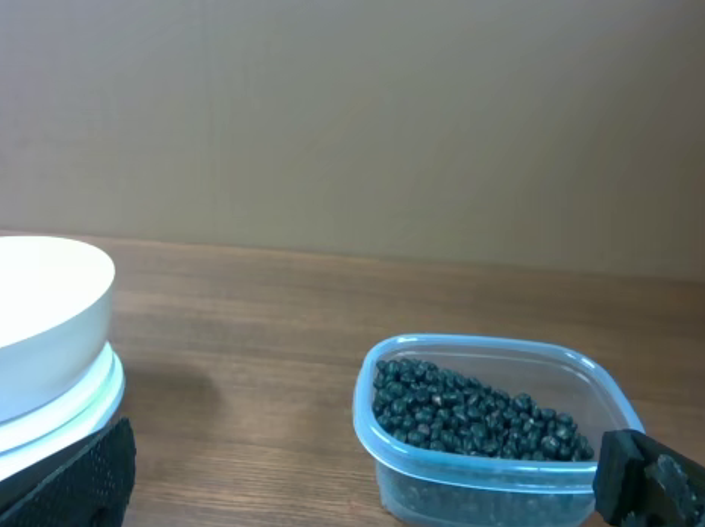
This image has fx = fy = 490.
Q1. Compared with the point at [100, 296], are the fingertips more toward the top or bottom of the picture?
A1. Bottom.

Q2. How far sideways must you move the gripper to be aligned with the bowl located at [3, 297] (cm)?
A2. 28.3 cm left.

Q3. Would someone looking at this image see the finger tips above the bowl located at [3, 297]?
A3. No.

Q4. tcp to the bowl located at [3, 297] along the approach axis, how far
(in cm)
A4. 25.5 cm.

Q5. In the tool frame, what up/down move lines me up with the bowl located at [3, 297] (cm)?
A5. 10.1 cm down.

